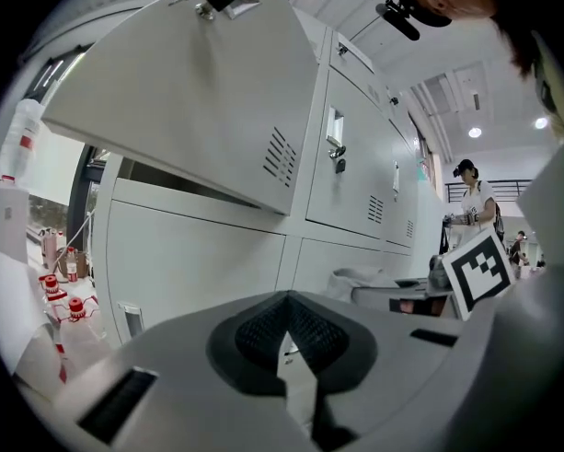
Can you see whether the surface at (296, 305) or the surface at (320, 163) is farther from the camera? The surface at (320, 163).
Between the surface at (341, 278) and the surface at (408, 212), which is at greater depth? The surface at (408, 212).
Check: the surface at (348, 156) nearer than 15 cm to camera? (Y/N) N.
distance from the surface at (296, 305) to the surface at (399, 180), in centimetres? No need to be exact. Around 53 cm.
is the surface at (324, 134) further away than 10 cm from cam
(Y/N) Y.
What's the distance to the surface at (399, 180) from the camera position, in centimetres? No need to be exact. Around 37 cm.
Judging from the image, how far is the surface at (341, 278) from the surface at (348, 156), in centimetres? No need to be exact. Around 25 cm.
